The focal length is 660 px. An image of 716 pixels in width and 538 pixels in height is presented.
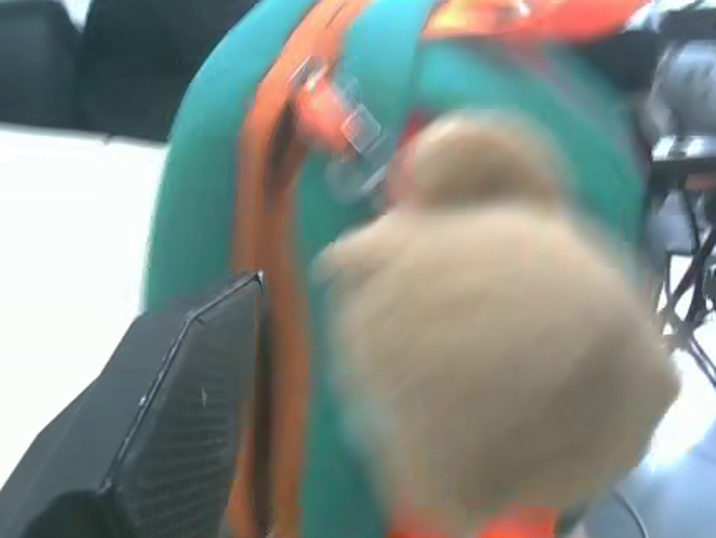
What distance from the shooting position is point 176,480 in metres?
0.072

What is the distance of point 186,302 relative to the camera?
0.287ft

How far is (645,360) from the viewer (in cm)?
10.4

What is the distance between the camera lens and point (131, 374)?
0.071 metres

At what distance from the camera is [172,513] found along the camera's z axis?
0.071m

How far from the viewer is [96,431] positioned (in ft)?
0.214

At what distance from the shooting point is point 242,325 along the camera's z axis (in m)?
0.096

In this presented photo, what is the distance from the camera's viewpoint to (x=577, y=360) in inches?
3.92
